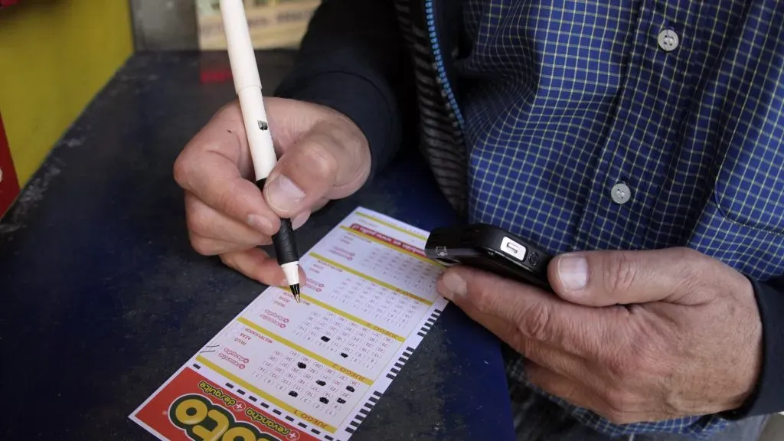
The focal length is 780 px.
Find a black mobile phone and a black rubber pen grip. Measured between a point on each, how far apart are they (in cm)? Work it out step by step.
Black mobile phone: pixel (489, 252), depth ~ 34.0 cm
Black rubber pen grip: pixel (283, 238), depth ~ 36.4 cm
Difference in the image plane ~ 9.4 cm
Depth difference = 36.4 - 34.0 = 2.4 cm
Total distance = sqrt(difference in the image plane**2 + depth difference**2) = sqrt(9.4**2 + 2.4**2) = 9.7 cm
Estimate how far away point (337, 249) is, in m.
0.409
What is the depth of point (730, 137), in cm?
33.7
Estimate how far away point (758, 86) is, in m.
0.327
